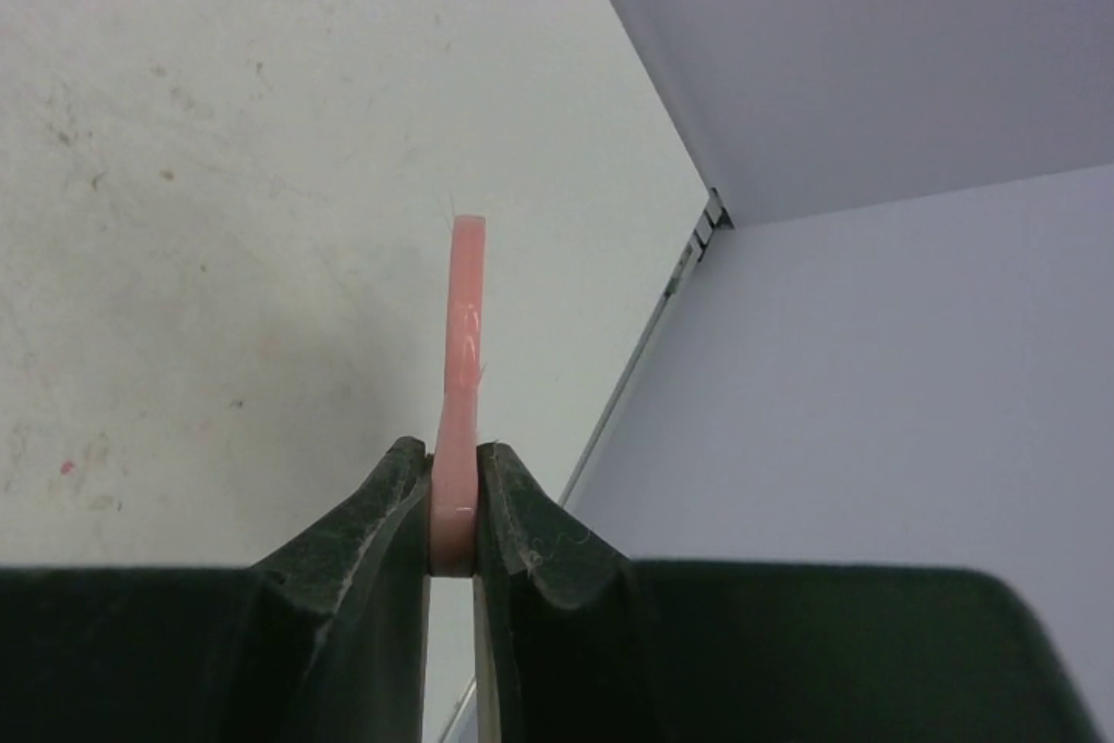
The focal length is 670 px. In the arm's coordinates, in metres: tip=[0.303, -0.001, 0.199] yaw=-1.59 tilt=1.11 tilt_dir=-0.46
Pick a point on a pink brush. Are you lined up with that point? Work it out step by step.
Pink brush: at (452, 514)
Spot straight below the gripper: (173, 436)
Gap right in the picture ~ -0.019 m (as if seen from straight overhead; perspective puts the point's pixel right of the landing spot)
Gap up in the picture ~ -0.009 m
Picture right, in the arm's axes = (cos(yaw), sin(yaw)) = (cos(-1.59), sin(-1.59)) = (-0.019, -1.000)
Picture up, in the arm's axes = (-sin(yaw), cos(yaw)) = (1.000, -0.019)
Move = gap right * picture right + gap up * picture up = -0.019 * (-0.019, -1.000) + (-0.009) * (1.000, -0.019) = (-0.009, 0.019) m
Target = tip + move = (0.303, -0.001) + (-0.009, 0.019) = (0.294, 0.018) m
Distance to move = sqrt((-0.009)**2 + 0.019**2) = 0.021 m
Lined up (within 0.02 m)? 0.021 >= 0.02, so no
